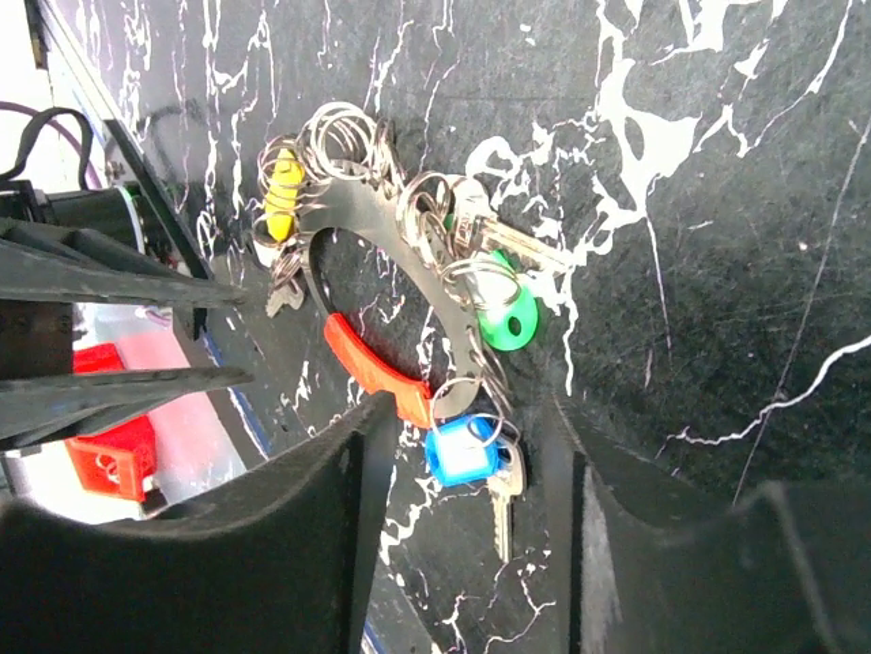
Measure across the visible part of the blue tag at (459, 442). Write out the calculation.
Actual size ≈ 2.3 cm
Edges: (455, 420), (468, 483)
Size in pixels = √((468 − 455)² + (483 − 420)²) = 64 px
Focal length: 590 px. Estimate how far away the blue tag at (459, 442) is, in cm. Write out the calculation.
Distance = focal length × actual size ÷ size in pixels = 590 × 2.3 ÷ 64 = 21.2 cm
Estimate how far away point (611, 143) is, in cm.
13.8
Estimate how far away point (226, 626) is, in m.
0.056
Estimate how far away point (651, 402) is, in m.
0.149
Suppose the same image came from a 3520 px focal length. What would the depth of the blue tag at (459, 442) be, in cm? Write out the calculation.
Distance = focal length × actual size ÷ size in pixels = 3520 × 2.3 ÷ 64 = 126.5 cm
